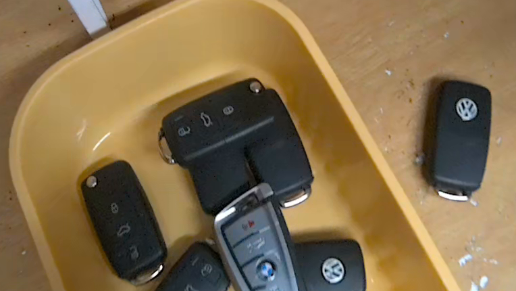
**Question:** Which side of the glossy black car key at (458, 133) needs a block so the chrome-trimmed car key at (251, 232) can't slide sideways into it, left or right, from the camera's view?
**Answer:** left

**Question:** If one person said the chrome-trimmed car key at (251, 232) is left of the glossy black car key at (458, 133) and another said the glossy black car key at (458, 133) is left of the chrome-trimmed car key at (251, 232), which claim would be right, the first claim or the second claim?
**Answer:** the first claim

